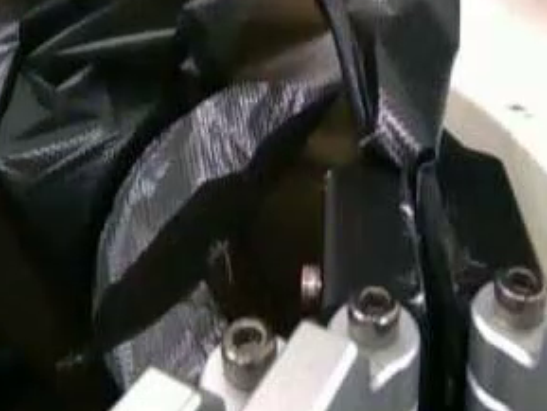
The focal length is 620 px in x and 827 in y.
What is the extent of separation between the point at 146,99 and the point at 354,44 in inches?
2.75

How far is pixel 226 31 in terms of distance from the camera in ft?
0.511

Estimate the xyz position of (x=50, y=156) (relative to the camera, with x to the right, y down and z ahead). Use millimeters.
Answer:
(-58, -10, 167)

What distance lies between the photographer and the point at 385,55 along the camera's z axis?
11.4 centimetres

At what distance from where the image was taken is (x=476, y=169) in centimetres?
11.3

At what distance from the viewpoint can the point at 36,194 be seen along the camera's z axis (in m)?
0.168

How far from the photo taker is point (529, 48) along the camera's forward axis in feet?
1.375

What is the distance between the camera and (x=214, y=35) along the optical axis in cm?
15.7

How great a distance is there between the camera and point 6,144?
0.553 feet

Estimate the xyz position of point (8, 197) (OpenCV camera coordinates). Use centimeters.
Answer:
(-6.9, -0.2, 16.9)

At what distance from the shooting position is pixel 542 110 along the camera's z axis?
0.445m

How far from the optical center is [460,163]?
0.115 m

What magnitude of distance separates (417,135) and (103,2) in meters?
0.094

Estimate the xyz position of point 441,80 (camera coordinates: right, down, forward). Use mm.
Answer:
(33, -18, 117)
